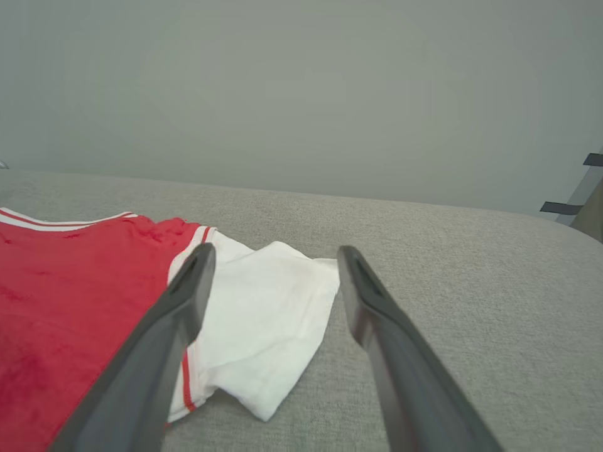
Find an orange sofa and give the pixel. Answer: I can't find the orange sofa in this picture.
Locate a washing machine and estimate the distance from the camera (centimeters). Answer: I can't answer that: there isn't a washing machine in the photo.
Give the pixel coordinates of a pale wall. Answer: (x=272, y=93)
